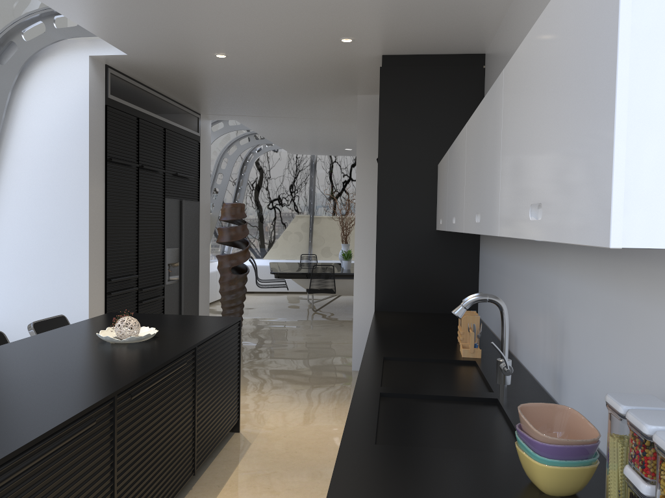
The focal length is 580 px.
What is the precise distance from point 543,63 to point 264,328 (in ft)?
24.6

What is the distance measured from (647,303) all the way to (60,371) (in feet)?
7.78

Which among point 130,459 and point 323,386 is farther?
point 323,386

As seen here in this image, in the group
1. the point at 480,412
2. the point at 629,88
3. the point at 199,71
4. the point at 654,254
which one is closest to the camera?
the point at 629,88

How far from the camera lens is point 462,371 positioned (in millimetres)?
2817

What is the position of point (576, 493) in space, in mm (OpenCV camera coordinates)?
(629, 630, 1485)

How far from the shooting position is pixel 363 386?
97.3 inches

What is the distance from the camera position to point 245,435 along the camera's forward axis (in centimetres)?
419

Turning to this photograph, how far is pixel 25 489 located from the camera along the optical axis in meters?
1.78

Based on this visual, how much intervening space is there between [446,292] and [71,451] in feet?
10.4

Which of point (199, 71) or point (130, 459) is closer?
point (130, 459)

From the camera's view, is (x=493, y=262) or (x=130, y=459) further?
(x=493, y=262)

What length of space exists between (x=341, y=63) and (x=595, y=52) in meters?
4.10

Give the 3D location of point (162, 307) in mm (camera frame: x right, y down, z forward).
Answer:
(-1846, 639, 6261)

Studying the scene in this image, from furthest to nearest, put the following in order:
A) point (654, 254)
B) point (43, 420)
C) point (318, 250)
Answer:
point (318, 250) > point (43, 420) > point (654, 254)

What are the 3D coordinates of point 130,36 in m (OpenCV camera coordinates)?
(-1.48, -1.56, 4.23)

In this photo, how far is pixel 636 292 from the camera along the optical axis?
1575 millimetres

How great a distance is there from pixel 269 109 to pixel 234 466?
440cm

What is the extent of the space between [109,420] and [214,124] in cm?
752

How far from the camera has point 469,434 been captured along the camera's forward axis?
197cm

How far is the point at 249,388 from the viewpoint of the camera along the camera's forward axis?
17.6ft

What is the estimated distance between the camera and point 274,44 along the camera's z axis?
435cm

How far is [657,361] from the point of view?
56.7 inches
